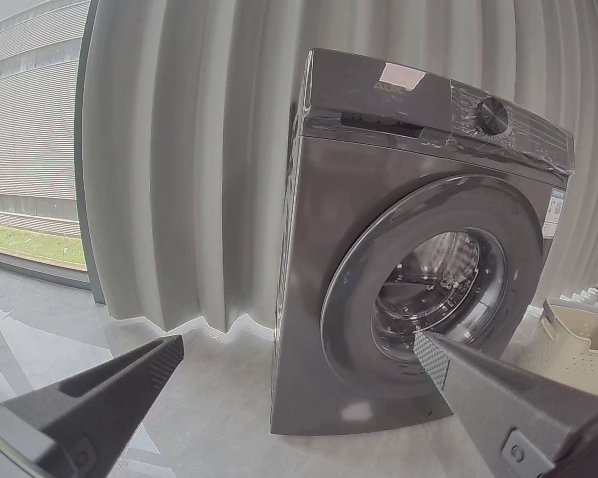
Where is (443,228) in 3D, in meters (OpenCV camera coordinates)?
(0.233, -0.013, 0.367)

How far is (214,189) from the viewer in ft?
2.275

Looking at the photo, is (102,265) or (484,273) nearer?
(484,273)

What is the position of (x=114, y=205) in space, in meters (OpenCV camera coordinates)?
(-0.605, -0.098, 0.686)

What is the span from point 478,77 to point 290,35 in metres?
0.663

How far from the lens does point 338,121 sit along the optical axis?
0.986 feet

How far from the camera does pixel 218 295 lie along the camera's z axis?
0.830m

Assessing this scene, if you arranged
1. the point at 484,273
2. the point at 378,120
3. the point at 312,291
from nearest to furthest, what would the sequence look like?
1. the point at 378,120
2. the point at 312,291
3. the point at 484,273

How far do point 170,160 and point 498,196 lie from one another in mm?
800

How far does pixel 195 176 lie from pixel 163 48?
0.395 metres

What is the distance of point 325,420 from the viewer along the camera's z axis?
537mm

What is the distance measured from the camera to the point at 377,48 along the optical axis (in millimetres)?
628

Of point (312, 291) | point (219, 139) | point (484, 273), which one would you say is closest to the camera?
point (312, 291)

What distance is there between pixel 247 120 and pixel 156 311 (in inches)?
28.75

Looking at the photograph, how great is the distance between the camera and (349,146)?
0.314 metres

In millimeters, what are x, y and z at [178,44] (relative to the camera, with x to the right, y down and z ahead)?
(-345, -547, 528)

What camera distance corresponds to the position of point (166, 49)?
1.687ft

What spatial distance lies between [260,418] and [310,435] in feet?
0.471

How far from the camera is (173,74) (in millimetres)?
561

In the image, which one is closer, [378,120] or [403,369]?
[378,120]

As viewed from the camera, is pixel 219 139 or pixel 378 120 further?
pixel 219 139

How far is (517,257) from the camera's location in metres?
0.413

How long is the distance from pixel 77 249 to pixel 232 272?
92.5 cm
